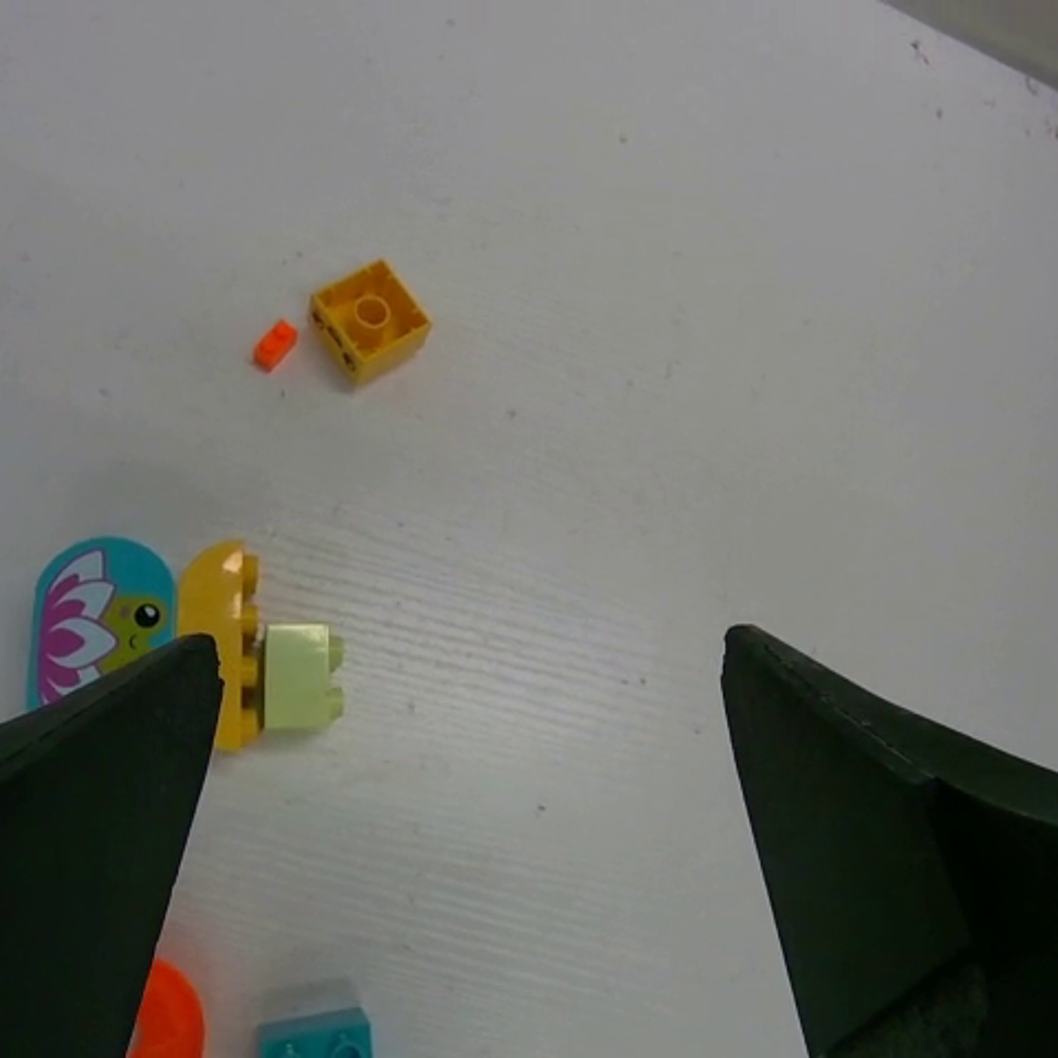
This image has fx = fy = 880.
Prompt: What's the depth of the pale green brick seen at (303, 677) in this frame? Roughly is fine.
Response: 26 centimetres.

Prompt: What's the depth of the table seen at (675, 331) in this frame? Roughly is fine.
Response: 37 centimetres.

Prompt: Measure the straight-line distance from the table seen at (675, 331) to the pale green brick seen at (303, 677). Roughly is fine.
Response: Best guess: 22 centimetres.

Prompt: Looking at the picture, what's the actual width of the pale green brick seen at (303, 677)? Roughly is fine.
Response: Roughly 2 centimetres.

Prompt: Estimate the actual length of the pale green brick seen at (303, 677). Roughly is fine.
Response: Around 3 centimetres, longest side.

